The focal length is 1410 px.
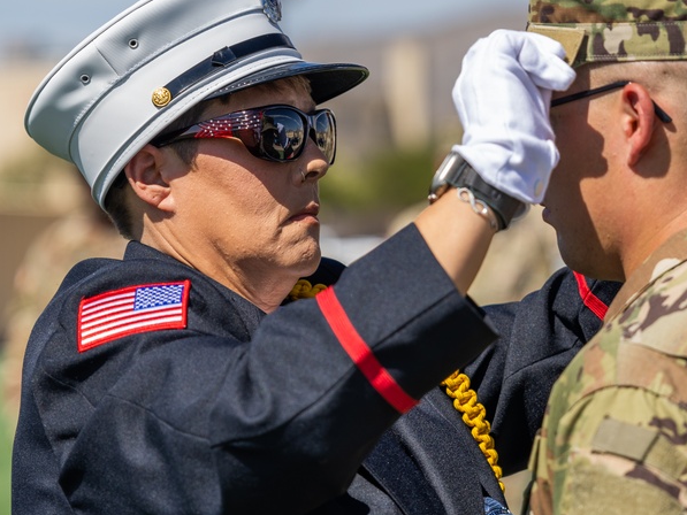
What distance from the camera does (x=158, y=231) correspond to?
9.69 ft

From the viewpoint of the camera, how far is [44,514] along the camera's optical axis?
2672mm

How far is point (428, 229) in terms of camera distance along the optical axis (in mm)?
2329

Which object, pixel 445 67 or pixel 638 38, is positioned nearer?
pixel 638 38

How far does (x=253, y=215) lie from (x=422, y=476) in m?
0.63

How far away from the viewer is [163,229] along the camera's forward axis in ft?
9.65

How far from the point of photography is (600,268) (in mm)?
2488

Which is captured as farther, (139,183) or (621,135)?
(139,183)

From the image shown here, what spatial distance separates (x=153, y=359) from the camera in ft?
7.96

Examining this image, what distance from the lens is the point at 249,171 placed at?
2.88 m

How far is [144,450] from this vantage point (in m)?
2.35

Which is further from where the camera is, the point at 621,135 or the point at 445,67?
the point at 445,67

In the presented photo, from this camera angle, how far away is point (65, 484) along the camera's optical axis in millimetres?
2538

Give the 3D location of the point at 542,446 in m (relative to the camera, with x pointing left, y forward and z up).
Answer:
(-0.31, 2.18, -0.29)

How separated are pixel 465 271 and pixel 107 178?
3.06 feet

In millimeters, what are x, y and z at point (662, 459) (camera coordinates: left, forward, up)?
(-452, 1981, -287)

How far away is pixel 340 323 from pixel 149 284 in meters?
0.55

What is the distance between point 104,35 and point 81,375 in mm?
734

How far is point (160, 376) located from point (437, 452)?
717 mm

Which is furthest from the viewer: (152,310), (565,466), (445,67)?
(445,67)

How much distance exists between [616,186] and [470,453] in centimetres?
81

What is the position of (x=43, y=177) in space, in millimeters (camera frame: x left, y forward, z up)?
(11068, 52656, 2960)

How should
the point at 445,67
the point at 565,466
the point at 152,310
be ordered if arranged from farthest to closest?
the point at 445,67, the point at 152,310, the point at 565,466
